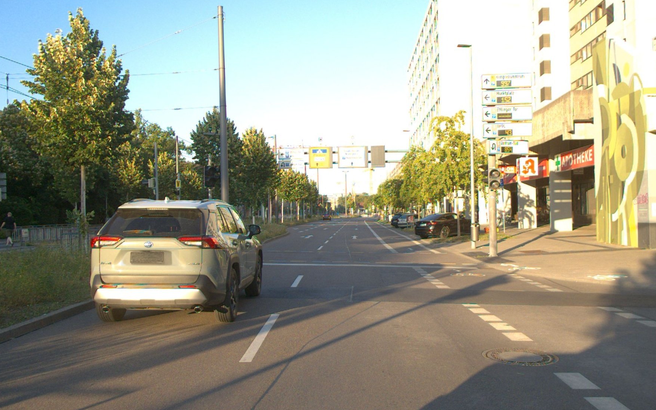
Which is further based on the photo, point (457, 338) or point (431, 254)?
point (431, 254)

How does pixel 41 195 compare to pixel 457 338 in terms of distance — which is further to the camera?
pixel 41 195

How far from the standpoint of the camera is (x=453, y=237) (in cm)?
3301

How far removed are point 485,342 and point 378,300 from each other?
382cm

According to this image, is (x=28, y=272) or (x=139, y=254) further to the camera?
(x=28, y=272)

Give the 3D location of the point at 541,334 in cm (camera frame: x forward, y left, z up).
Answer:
(730, -260, -151)

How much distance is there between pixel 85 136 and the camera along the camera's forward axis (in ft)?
54.1

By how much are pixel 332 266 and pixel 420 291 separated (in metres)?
6.22

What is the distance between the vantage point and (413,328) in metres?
7.66

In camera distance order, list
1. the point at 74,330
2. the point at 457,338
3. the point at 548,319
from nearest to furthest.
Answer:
the point at 457,338 → the point at 74,330 → the point at 548,319

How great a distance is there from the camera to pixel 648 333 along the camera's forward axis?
7.31 m

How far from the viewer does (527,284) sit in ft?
43.0

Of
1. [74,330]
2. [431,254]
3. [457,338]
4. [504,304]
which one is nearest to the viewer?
[457,338]

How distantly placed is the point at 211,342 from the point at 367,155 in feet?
161

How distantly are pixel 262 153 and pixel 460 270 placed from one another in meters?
28.0

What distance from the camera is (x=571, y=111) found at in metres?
28.2

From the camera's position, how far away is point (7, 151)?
176 ft

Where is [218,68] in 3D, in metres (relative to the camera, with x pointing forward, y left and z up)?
(25.51, 4.65, 5.50)

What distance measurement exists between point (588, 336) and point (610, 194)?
65.1ft

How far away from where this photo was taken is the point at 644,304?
32.3 ft

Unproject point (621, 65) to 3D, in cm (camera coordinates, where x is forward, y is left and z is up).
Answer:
(2361, -1161, 527)

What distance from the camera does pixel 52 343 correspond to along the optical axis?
694 cm

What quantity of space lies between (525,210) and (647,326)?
3650cm
